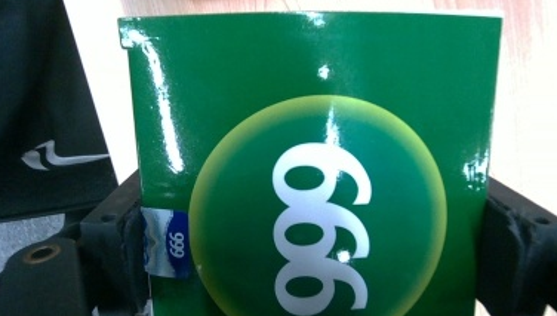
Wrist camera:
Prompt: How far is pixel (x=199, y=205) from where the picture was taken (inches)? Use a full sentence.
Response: Seen from the camera, pixel (x=199, y=205) lies at a depth of 2.7 inches.

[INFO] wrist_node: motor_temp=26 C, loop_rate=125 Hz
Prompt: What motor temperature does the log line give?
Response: The log line gives a motor temperature of 26 C.

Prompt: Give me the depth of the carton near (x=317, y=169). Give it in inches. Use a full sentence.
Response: The carton near (x=317, y=169) is at a depth of 2.6 inches.

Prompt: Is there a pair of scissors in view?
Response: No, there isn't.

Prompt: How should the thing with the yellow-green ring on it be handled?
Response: Grip it gently by its opposite sides so that it doesn't get crushed.

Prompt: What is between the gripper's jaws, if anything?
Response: A green box

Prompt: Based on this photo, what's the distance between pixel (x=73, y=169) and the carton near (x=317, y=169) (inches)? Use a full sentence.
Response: The straight-line distance between pixel (x=73, y=169) and the carton near (x=317, y=169) is 14.6 inches.

